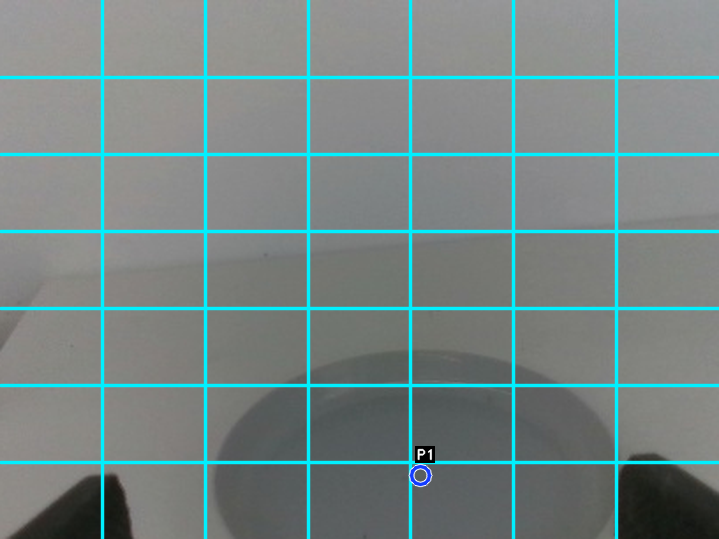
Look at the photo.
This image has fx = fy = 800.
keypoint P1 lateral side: right
